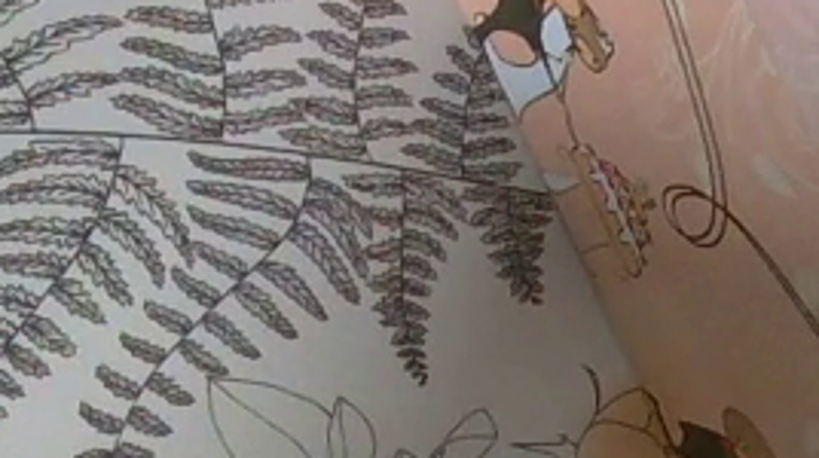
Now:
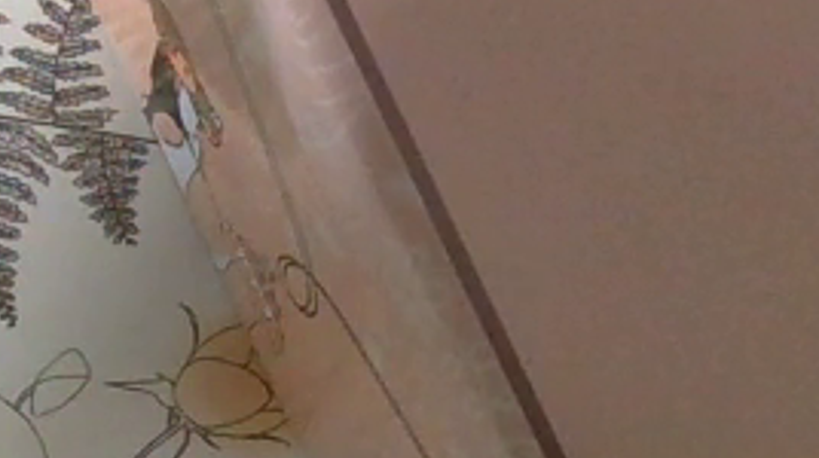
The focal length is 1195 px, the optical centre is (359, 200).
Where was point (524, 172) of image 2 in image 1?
out of view
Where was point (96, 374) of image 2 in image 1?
[502, 434]
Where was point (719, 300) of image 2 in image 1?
out of view
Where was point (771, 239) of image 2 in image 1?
out of view
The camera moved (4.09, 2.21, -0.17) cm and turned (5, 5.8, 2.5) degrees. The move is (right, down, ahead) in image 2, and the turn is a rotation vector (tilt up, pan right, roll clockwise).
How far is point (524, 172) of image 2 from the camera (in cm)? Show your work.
Match in image 1: out of view, so can't triangulate
Estimated depth ≈ 9.6 cm
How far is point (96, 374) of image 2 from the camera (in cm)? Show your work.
Match in image 1: (502, 434)
Lens distortion: small
Without the rotation = (502, 434) rotated by (-5, -5.8, -2.5) degrees = (395, 538)
Shift in x = 395 - 96 = 299 px
Pixels from centre = 395 - 359 = 36 px
Depth = (focal length × move right - pixels from centre × move ahead) / shift = (1195 × 4.09 - 36 × (-0.17)) / 299 = (4887.55 - (-6.12)) / 299 = 4893.67 / 299 = 16.4 cm
